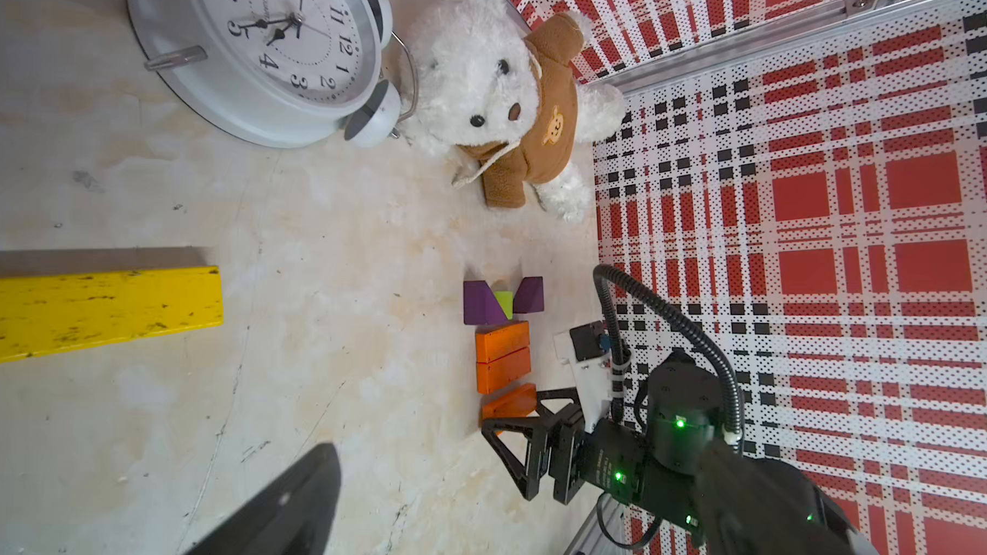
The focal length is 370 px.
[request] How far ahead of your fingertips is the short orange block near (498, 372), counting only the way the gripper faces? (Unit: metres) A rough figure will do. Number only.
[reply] 0.24
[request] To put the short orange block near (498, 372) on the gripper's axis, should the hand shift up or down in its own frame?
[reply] down
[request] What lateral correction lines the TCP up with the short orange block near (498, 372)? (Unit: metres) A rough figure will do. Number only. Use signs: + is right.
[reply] -0.02
